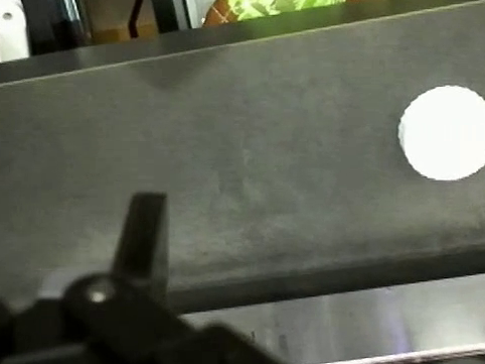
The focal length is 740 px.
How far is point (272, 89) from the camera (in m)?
0.41
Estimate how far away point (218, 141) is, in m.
0.42
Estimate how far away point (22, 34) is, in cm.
50.1
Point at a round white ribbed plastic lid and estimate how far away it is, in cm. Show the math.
Location: (451, 132)
Edges: (428, 91), (470, 175)
Size in pixels = sqrt((470 - 428)^2 + (175 - 91)^2) = 94 px
Real size: about 5.5 cm
Distance = focal length * real size / size in pixels = 740 * 5.5 / 94 = 43.3 cm
